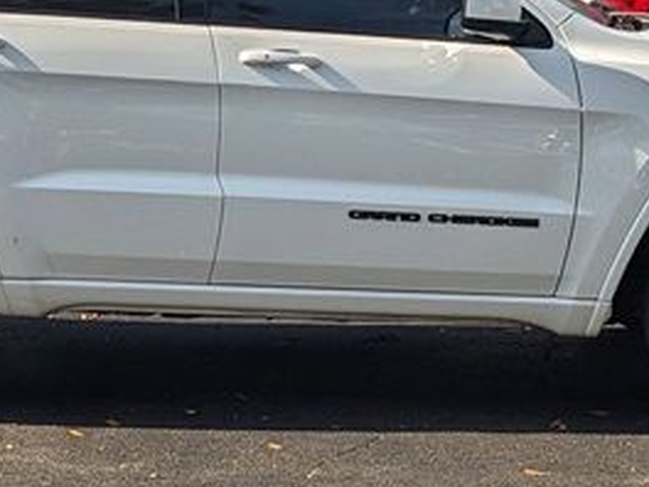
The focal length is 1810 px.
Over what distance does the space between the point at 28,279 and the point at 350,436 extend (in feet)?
3.89

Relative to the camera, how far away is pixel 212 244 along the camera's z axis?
233 inches

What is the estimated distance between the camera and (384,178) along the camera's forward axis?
19.4ft

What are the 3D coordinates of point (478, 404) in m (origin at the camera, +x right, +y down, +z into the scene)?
(0.54, 0.57, 6.45)

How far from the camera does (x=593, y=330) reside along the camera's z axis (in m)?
6.12

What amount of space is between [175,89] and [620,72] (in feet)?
4.77

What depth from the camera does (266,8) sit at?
5.97 metres

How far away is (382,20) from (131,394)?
5.33 ft

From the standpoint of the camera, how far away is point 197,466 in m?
5.63

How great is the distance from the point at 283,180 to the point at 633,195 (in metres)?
1.14

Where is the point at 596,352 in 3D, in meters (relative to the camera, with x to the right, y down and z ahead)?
(1.08, 0.44, 7.30)

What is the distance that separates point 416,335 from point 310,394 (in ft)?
3.60

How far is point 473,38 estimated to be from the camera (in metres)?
5.93

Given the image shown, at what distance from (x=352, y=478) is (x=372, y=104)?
1.21 m

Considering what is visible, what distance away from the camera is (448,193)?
19.4ft

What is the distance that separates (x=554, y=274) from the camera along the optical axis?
6.00m

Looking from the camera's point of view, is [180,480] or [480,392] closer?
[180,480]

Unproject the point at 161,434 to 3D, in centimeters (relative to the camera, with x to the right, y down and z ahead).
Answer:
(-54, 63, 598)

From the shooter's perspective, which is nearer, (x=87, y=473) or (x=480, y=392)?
(x=87, y=473)

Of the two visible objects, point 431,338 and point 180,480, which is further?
point 431,338

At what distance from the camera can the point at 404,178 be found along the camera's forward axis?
19.4ft
